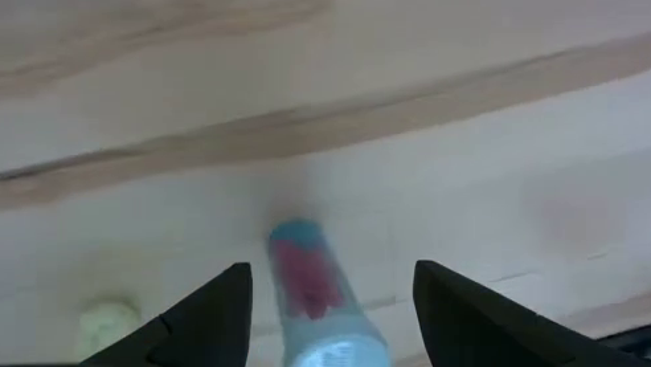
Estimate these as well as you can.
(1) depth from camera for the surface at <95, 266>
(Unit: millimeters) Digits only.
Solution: 140
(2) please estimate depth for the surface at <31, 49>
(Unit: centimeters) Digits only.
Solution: 11
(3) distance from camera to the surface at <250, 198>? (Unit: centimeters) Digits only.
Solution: 14
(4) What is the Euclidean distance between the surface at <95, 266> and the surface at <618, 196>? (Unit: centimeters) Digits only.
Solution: 20
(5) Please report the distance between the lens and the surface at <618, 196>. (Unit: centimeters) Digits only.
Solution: 18
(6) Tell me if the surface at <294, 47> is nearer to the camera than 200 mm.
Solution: Yep.
